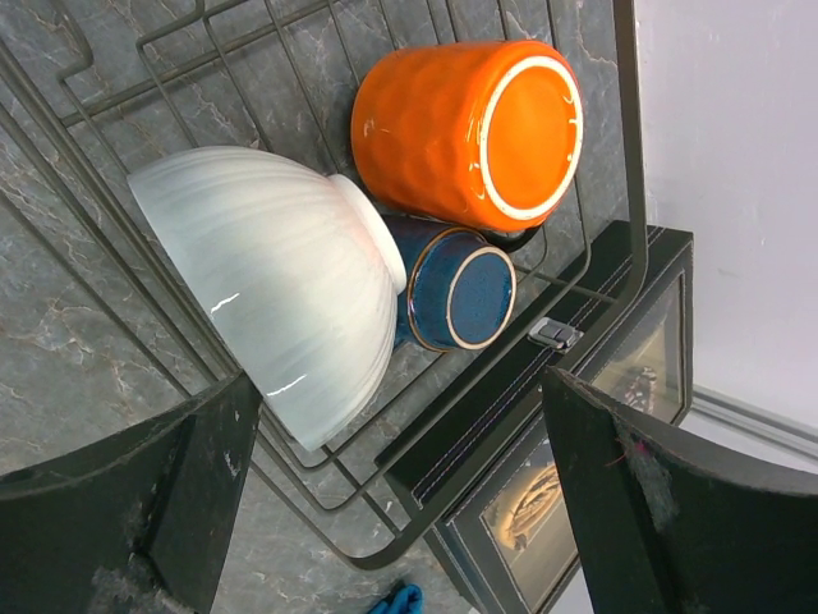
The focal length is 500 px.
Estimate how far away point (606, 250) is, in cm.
46.8
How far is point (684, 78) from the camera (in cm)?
43.6
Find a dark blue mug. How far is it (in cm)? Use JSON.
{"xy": [455, 303], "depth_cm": 22.8}
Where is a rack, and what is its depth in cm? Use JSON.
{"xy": [64, 122], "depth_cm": 20.0}
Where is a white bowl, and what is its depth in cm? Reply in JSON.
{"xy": [283, 250], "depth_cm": 14.3}
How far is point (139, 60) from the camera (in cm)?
21.1
